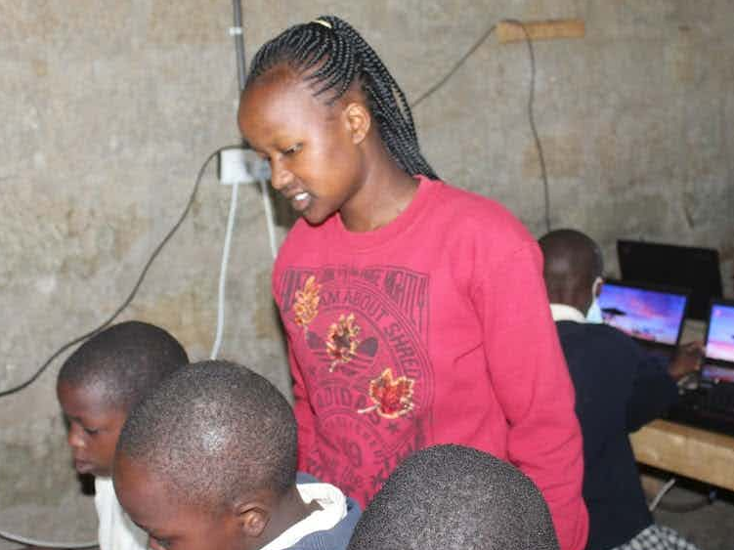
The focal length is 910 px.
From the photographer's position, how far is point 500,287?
1.41 m

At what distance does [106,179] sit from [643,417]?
1560 millimetres

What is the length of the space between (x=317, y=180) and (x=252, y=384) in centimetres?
35

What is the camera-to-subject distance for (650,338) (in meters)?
3.07

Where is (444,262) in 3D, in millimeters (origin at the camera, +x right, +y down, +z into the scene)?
(122, -20, 1445)

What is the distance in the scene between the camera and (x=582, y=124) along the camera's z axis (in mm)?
3741

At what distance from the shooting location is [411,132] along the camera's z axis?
1.64m

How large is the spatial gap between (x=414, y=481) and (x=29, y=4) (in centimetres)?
185

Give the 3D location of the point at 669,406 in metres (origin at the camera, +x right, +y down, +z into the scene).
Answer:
(0.84, 0.37, 2.56)

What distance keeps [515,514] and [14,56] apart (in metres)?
1.89

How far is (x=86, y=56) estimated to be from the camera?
243 centimetres

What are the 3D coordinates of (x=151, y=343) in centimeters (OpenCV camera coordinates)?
(-41, 13, 173)

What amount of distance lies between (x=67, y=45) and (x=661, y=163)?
2693 mm

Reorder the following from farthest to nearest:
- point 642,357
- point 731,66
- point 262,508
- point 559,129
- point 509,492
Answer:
point 731,66 > point 559,129 > point 642,357 > point 262,508 > point 509,492

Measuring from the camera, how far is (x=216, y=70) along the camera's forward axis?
8.74ft

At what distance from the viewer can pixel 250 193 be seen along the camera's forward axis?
9.20ft

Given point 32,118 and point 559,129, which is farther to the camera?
point 559,129

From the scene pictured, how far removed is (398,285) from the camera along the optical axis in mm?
1479

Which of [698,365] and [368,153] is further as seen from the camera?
[698,365]

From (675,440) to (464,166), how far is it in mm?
1298

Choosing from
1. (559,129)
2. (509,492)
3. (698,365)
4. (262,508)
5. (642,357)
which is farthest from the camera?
(559,129)

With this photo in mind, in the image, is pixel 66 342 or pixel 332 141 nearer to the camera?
pixel 332 141

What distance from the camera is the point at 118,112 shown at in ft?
8.22
